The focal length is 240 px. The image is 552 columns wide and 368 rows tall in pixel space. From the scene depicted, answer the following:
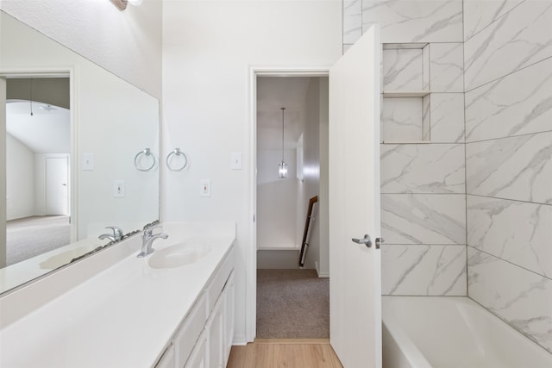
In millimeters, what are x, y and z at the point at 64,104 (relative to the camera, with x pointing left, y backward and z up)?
(880, -991, 330)

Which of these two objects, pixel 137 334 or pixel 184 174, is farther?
pixel 184 174

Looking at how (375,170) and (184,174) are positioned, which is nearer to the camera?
(375,170)

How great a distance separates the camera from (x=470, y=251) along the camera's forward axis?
162 cm

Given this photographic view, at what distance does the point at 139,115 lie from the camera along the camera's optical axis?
1.51 metres

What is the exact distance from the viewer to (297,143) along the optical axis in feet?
20.5

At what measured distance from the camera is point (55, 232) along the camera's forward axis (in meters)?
0.95

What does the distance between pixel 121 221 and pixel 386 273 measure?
1730mm

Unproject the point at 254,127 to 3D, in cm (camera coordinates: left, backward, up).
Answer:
(16, -181, 42)

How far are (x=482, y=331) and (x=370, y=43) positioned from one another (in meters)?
1.81

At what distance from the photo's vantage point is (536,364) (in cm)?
116

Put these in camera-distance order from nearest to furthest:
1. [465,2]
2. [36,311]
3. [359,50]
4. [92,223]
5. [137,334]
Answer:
[137,334] < [36,311] < [92,223] < [359,50] < [465,2]

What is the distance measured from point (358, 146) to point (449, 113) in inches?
31.9

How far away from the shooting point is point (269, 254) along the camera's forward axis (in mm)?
4273

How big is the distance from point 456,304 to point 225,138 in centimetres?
196

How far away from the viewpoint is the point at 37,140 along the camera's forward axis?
89cm

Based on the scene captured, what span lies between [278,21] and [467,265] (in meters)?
2.20

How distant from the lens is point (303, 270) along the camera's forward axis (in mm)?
3289

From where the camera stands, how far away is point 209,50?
5.82 ft

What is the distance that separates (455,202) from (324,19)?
5.24 feet

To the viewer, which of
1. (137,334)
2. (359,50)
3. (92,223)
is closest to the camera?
(137,334)

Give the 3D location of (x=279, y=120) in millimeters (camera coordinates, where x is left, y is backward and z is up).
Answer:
(-64, -5086, 1362)

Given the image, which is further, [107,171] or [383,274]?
[383,274]
